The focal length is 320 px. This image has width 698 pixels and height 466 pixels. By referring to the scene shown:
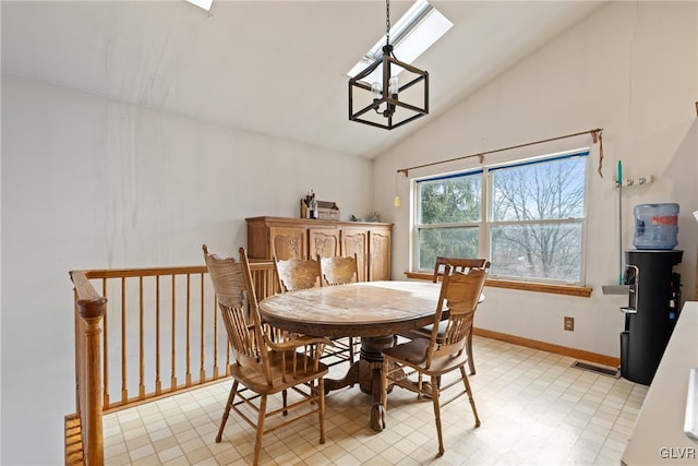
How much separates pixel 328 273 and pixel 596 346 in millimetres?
2604

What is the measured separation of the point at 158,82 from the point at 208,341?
2651 millimetres

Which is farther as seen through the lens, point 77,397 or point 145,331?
point 145,331

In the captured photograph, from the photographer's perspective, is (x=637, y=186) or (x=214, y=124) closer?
(x=637, y=186)

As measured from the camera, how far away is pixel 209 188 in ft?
11.8

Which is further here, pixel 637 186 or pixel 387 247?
pixel 387 247

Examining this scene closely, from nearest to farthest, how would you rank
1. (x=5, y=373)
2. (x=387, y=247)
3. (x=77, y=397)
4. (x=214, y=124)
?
(x=77, y=397)
(x=5, y=373)
(x=214, y=124)
(x=387, y=247)

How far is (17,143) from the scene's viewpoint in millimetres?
2580

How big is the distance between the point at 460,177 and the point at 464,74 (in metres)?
1.22

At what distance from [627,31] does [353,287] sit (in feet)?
10.9

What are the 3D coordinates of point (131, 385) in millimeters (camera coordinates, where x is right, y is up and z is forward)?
(-2084, -1463, 3076)

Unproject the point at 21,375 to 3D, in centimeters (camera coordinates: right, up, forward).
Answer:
(-264, -115, 258)

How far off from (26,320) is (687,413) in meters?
3.83

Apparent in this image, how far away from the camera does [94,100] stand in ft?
9.58

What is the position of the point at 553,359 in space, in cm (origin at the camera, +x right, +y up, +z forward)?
(198, -122, 310)

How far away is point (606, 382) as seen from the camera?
260 cm

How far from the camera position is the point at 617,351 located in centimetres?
290

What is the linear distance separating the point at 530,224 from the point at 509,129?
3.59ft

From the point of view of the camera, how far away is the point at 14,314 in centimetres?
256

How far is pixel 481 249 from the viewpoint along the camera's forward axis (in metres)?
3.95

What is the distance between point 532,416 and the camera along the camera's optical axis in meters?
2.13

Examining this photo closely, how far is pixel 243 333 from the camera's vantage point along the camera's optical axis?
1.73m

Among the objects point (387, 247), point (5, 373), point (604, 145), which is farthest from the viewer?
point (387, 247)
